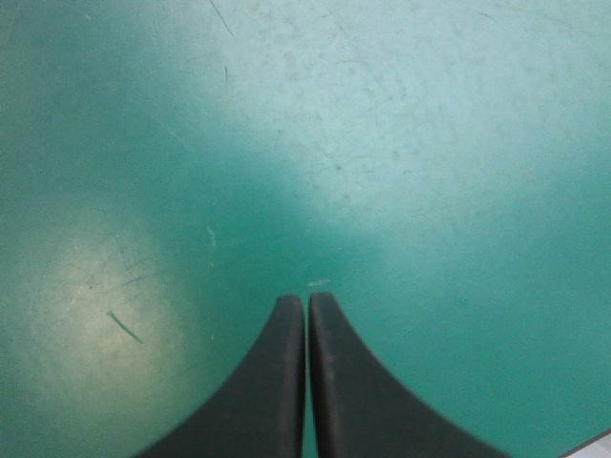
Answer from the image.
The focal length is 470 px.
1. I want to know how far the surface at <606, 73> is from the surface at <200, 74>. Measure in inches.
I'd say 7.0 inches.
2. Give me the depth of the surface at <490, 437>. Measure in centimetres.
22.3 centimetres, roughly.
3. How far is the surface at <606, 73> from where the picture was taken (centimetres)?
21.0 centimetres or so.
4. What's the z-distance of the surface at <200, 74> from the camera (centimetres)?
The surface at <200, 74> sits about 20.2 centimetres away.
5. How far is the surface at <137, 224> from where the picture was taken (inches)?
Estimated at 8.1 inches.
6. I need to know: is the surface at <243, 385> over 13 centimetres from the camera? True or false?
false
